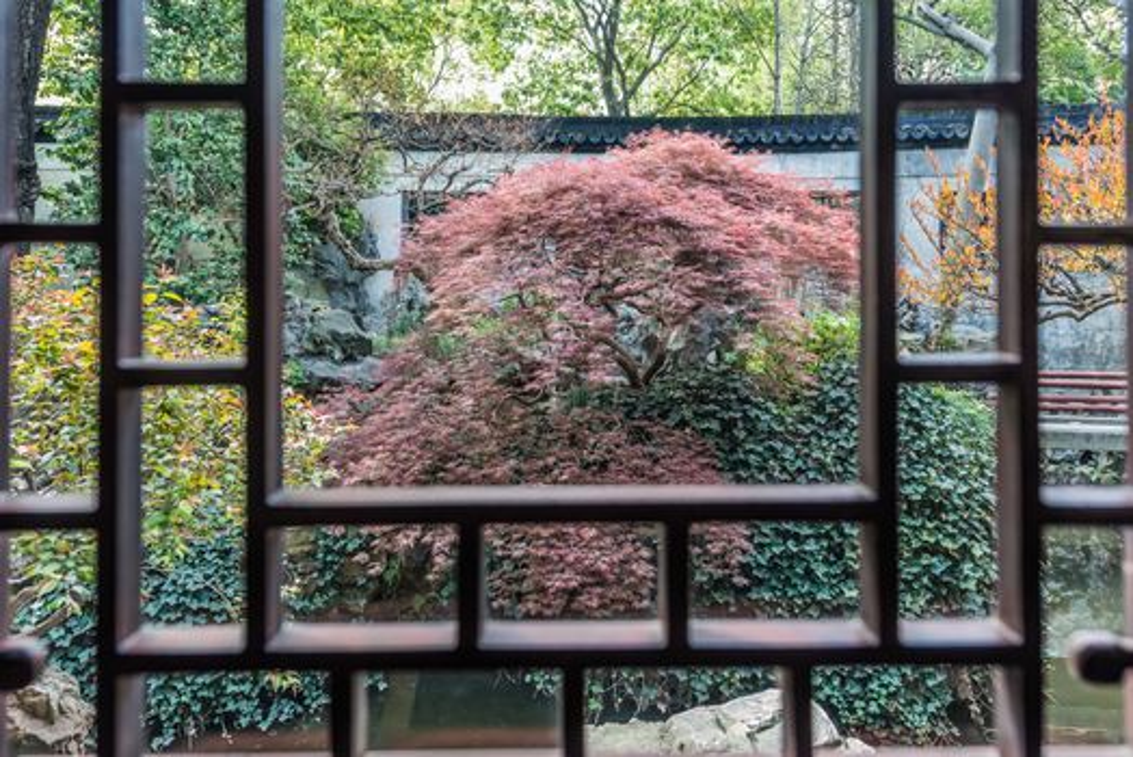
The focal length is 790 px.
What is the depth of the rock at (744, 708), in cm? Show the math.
Edges: (716, 719), (782, 701)
True size ≈ 26.3 cm
Size in the image = sqrt((782 - 716)^2 + (719 - 701)^2) = 68 px
Depth = focal length * true size / size in the image = 790 * 26.3 / 68 = 305.5 cm
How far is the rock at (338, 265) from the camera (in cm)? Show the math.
Edges: (318, 245), (360, 283)
True size ≈ 38.4 cm
Size in the image = sqrt((360 - 318)^2 + (283 - 245)^2) = 57 px
Depth = focal length * true size / size in the image = 790 * 38.4 / 57 = 532.2 cm
